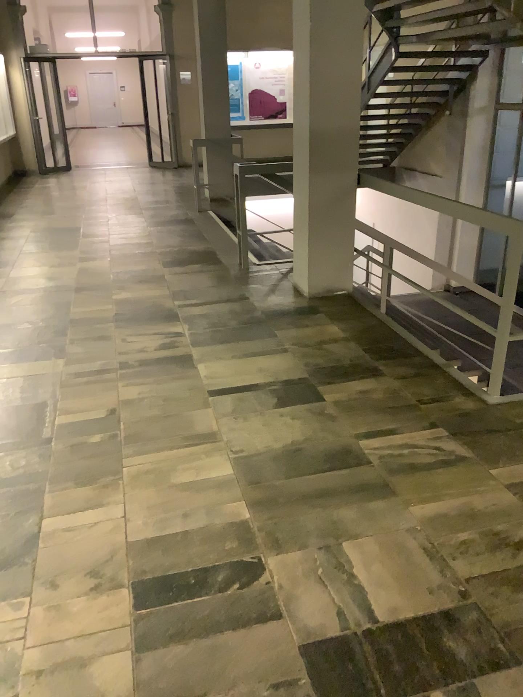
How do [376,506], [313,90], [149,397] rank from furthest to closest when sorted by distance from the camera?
[313,90] → [149,397] → [376,506]

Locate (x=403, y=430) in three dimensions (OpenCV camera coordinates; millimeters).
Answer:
(664, 415, 2697)

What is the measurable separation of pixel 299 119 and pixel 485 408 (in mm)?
2345

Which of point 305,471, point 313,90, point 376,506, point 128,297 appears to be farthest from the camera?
point 128,297

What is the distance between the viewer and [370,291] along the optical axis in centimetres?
427

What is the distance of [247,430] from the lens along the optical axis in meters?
2.73

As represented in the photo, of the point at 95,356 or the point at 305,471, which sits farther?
the point at 95,356

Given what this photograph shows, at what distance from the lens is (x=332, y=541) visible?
6.66ft

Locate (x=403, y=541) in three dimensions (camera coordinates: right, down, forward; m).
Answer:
(0.50, 0.70, 2.02)

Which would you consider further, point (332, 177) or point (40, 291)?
point (40, 291)

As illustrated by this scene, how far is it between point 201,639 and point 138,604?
246 mm

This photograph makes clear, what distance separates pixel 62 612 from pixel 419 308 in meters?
2.73

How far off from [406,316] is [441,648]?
2409mm

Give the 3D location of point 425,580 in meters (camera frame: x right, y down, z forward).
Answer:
(0.53, 0.76, 1.86)

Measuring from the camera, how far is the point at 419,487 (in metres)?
2.30

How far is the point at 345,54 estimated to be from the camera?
3.89 m

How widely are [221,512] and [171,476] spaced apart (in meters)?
0.32

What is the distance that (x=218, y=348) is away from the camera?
3605 mm

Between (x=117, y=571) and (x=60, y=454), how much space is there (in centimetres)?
81

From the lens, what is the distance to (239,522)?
213 centimetres

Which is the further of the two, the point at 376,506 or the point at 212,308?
the point at 212,308

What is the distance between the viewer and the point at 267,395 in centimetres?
304

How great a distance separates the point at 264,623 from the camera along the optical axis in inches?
67.8
